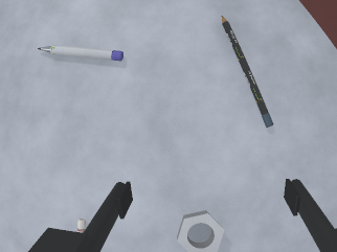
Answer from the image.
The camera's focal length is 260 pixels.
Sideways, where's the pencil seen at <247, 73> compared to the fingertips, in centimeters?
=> 4.3 cm to the right.
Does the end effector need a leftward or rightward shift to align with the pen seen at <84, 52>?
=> Looks like left.
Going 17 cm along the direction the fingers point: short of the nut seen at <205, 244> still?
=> No
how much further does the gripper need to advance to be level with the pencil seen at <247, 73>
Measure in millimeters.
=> 160 mm or so.
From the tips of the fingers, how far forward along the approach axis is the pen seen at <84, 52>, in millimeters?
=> Around 150 mm to go.
